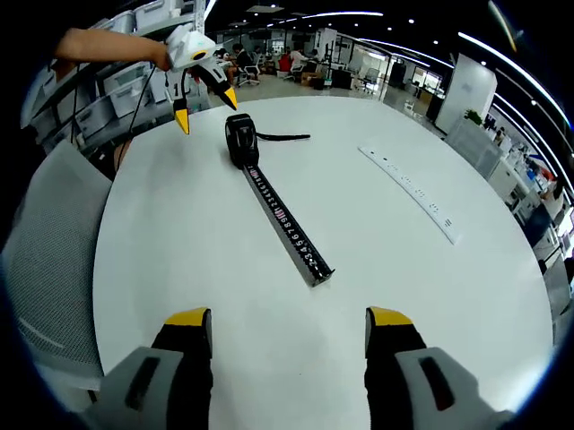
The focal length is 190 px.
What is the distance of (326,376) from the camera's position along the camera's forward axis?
0.14 m

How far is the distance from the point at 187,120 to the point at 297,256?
0.29 metres

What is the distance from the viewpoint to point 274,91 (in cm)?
313.8

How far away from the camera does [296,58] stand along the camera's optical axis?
349.8cm

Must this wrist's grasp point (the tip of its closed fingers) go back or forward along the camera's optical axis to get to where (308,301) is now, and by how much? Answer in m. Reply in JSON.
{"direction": "forward", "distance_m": 0.063}

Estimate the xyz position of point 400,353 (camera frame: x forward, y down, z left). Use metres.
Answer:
(0.051, 0.051, -0.043)

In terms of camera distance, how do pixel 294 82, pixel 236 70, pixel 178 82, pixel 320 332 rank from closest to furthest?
pixel 320 332 → pixel 178 82 → pixel 236 70 → pixel 294 82

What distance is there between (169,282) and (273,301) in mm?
127

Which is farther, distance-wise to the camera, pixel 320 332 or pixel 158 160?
pixel 158 160

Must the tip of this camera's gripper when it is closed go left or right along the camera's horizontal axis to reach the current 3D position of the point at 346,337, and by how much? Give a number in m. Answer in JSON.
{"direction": "right", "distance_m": 0.054}

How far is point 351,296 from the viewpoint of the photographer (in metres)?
0.19

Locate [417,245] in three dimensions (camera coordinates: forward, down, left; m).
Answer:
(0.242, 0.037, -0.194)

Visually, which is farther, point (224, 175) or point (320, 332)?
point (224, 175)

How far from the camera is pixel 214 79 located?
9.77 inches

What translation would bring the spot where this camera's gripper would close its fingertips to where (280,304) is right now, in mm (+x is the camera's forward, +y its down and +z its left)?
(60, 25, 15)

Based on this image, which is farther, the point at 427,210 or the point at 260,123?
the point at 260,123

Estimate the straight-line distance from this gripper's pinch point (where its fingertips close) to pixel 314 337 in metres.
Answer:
0.07

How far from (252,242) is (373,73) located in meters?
6.18

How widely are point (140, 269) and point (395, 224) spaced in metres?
0.38

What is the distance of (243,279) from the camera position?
198mm

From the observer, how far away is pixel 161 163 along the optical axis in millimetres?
332

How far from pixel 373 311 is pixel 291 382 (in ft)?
0.41

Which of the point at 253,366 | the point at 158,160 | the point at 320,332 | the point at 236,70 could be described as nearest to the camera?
the point at 253,366

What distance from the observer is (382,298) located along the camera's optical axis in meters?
0.19

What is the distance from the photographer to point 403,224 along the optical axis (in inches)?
10.43

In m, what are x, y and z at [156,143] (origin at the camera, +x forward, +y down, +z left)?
(0.393, -0.213, 0.368)

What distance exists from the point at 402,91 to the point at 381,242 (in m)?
6.73
